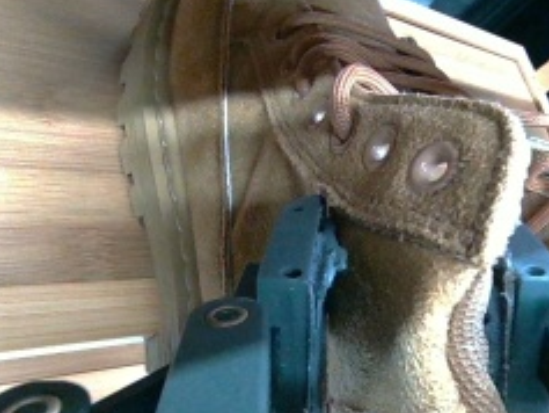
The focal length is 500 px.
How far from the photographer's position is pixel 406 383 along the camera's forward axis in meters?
0.08

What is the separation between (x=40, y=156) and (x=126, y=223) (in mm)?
37

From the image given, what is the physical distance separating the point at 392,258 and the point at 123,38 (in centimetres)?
18.5

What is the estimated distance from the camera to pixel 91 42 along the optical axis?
22.1cm

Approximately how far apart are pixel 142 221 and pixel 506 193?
0.15 m

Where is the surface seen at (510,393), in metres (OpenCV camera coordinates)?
(0.039, 0.031, 0.078)

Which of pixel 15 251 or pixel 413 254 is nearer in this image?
pixel 413 254

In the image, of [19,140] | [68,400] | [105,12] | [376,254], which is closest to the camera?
[68,400]

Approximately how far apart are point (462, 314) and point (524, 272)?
1.2cm

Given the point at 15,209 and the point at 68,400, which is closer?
the point at 68,400

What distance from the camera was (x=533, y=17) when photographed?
4.421ft

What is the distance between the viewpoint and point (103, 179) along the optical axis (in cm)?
19.7

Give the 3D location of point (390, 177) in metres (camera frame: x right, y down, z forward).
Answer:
(0.022, -0.005, 0.092)

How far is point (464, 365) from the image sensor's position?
76mm

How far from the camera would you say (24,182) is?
18.4 cm

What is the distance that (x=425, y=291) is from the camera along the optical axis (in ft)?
0.26

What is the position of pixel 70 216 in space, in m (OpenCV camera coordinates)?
(-0.069, 0.004, 0.185)

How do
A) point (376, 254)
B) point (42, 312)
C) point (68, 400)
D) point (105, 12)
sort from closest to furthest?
point (68, 400) → point (376, 254) → point (42, 312) → point (105, 12)

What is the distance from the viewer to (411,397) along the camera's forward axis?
0.255 feet

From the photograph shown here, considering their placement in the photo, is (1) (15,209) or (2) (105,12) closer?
(1) (15,209)

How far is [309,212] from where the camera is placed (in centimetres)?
10.4

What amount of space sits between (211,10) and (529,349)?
0.500 feet

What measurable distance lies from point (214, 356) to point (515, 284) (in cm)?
4.7
